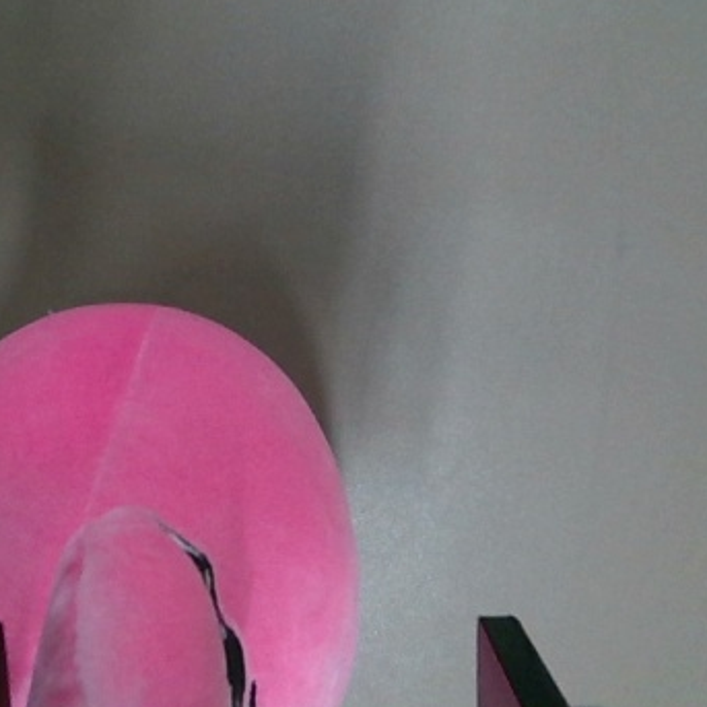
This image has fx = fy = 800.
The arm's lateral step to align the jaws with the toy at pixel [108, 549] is 1.9 cm to the left.
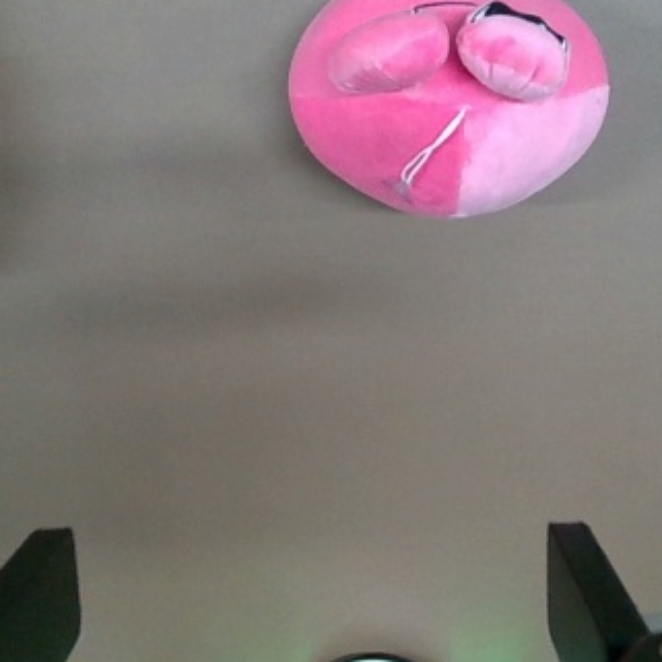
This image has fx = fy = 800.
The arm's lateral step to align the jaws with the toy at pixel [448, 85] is 5.4 cm to the right.
